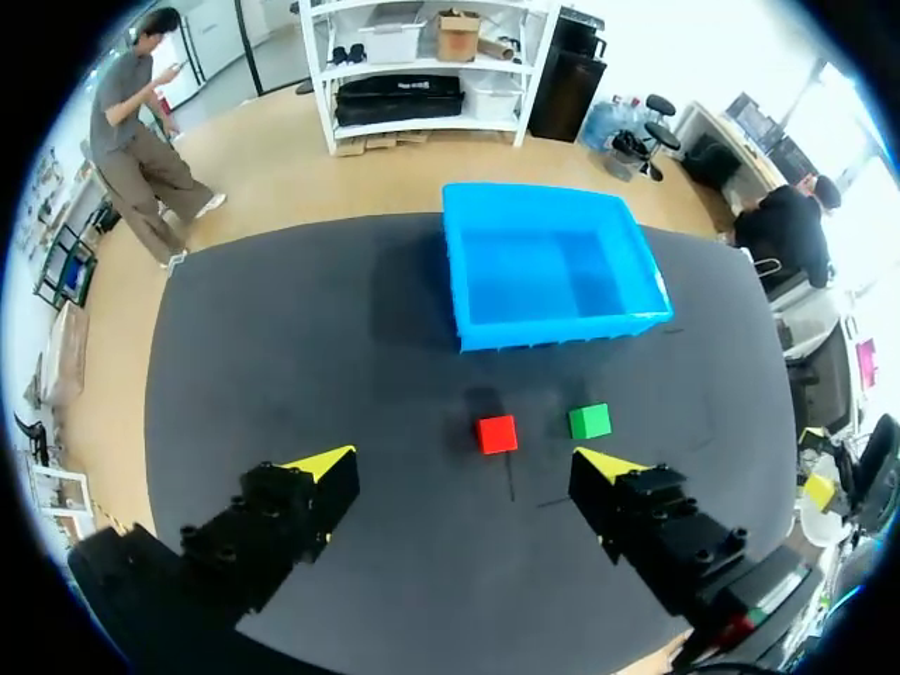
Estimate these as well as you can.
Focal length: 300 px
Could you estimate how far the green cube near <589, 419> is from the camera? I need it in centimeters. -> 25.4 centimeters
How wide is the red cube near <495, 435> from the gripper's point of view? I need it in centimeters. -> 3.5 centimeters
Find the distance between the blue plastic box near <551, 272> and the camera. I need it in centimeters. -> 33.2 centimeters
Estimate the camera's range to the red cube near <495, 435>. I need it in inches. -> 9.5 inches
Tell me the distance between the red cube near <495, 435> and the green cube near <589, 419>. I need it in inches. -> 3.6 inches
